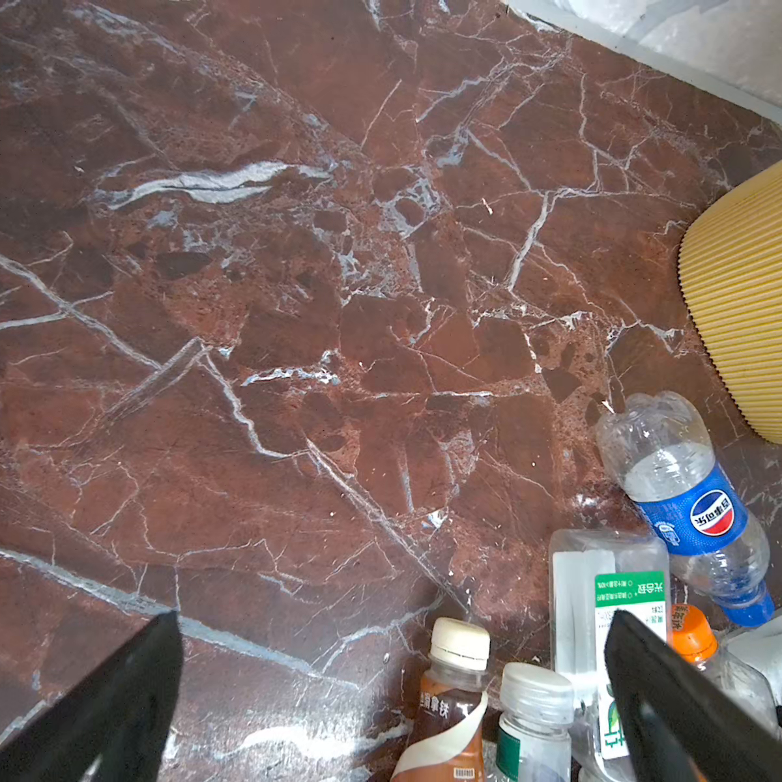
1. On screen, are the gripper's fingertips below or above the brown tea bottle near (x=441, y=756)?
above
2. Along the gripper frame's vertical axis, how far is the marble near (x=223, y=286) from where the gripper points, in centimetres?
up by 2.5 centimetres
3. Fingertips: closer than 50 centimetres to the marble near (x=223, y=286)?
yes
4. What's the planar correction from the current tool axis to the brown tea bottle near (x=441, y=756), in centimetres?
right by 2.6 centimetres and down by 16.3 centimetres
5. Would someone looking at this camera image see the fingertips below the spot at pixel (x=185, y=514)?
yes
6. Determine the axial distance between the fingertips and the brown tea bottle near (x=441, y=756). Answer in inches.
2.3 inches
